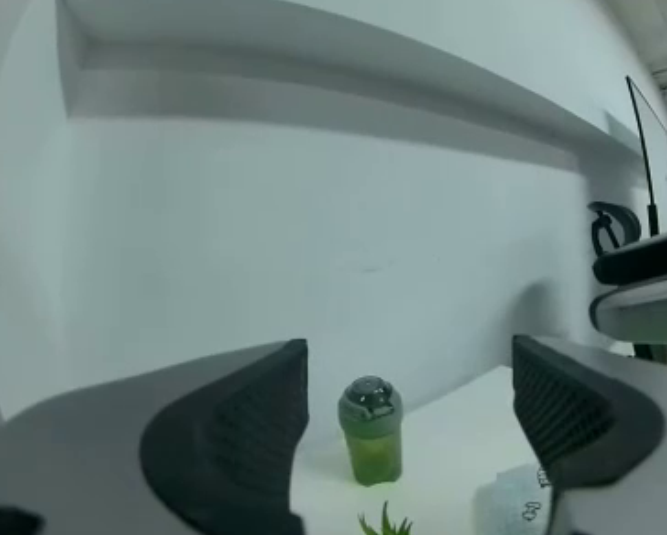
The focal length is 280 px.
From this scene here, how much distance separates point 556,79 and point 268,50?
84.8cm

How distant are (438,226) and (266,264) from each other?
1.279 feet

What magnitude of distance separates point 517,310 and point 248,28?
97.3cm

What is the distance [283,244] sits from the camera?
51.4 cm

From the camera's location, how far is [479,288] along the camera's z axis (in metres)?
0.670

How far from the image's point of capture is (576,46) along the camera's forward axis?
0.611 m

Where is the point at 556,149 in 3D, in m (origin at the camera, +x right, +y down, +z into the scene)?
(0.858, -0.442, 0.779)

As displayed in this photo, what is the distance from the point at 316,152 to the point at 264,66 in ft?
0.662

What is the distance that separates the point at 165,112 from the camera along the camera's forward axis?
428 millimetres

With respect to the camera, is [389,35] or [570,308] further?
[570,308]

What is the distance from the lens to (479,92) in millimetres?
550

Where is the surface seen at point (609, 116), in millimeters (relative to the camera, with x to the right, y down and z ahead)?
(1214, -643, 710)

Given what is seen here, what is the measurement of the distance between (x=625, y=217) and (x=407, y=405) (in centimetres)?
66.6

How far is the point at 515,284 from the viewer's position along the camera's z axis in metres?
0.721

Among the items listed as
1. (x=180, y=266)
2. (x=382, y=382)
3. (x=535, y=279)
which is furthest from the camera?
(x=535, y=279)

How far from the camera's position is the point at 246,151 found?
0.477 metres

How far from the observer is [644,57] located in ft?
4.267

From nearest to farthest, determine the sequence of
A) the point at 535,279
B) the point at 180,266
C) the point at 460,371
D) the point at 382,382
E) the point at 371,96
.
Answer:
the point at 382,382 → the point at 180,266 → the point at 371,96 → the point at 460,371 → the point at 535,279

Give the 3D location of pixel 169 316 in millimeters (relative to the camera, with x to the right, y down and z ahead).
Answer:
(-274, 87, 467)

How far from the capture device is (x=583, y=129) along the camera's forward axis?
68.1cm

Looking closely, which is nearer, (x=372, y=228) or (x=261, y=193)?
(x=261, y=193)

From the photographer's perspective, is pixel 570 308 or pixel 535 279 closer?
pixel 535 279

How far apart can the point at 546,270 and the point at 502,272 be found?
0.257m
